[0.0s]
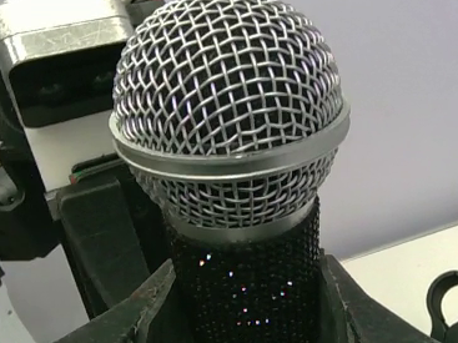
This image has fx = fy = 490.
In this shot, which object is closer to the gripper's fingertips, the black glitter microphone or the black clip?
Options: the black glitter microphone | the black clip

the black glitter microphone

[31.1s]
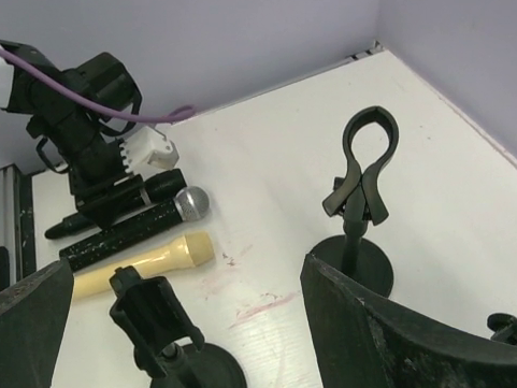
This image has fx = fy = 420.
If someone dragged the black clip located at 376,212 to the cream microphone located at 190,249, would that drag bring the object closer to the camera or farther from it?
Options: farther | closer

farther

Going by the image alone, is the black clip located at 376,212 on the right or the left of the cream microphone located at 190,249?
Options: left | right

right

